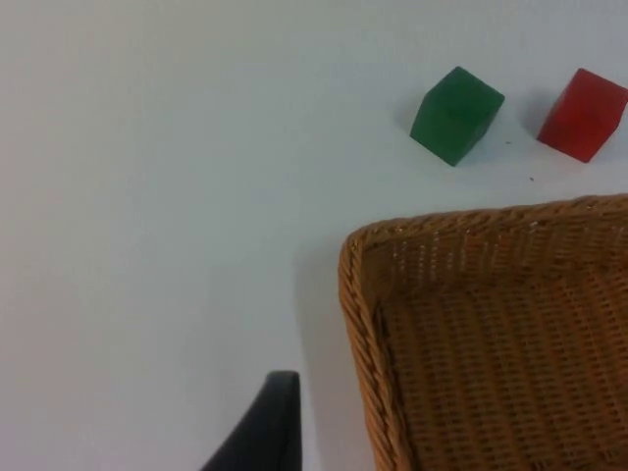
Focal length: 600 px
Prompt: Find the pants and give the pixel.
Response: The camera can't see the pants from here.

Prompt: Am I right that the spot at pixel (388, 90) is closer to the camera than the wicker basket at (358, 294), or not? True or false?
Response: false

